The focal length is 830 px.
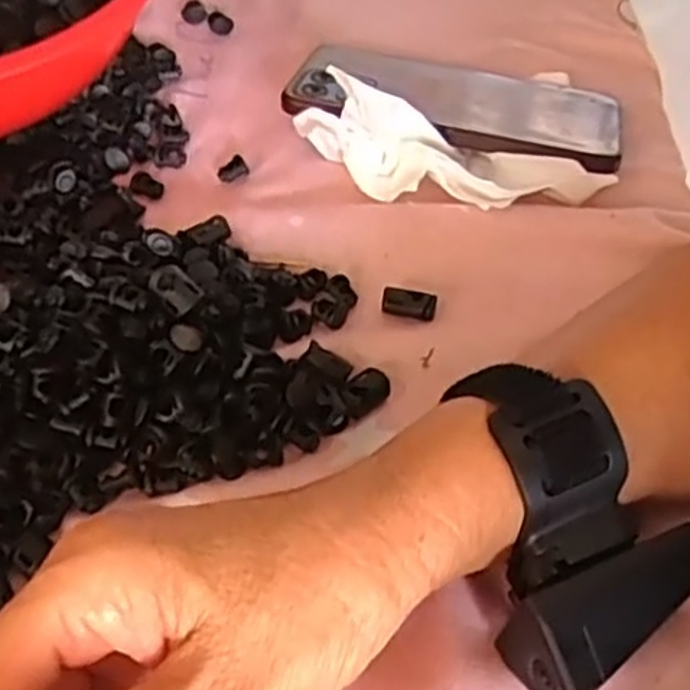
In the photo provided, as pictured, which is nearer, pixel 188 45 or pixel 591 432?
pixel 591 432

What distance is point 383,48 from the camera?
0.456 metres

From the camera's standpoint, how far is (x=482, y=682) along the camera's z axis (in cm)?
25.0

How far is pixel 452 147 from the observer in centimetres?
38.5

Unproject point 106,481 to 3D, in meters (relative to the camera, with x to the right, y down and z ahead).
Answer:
(-0.082, 0.048, 0.298)

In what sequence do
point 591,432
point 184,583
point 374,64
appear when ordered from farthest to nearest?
point 374,64, point 591,432, point 184,583

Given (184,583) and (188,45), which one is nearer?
(184,583)

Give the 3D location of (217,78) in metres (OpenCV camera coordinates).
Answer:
(-0.065, -0.138, 0.439)

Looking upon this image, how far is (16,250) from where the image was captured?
33.5cm

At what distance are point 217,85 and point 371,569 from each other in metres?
0.301

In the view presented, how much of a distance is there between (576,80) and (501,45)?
0.171 ft

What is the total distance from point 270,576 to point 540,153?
24.7 cm

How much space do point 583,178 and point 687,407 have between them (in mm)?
146

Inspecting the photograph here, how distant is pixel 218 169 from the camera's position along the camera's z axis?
396 millimetres

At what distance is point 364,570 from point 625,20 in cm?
40.1

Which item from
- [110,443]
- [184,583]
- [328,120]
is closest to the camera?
[184,583]

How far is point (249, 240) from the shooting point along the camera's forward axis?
0.365 m

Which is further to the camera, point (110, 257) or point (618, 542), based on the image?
point (110, 257)

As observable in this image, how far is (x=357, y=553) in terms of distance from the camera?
212 millimetres

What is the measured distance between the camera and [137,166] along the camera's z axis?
0.395 metres

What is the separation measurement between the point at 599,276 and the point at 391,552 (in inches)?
7.60

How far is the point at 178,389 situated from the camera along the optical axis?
306 mm

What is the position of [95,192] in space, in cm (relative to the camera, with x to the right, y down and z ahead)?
(-10.8, -6.7, 37.7)
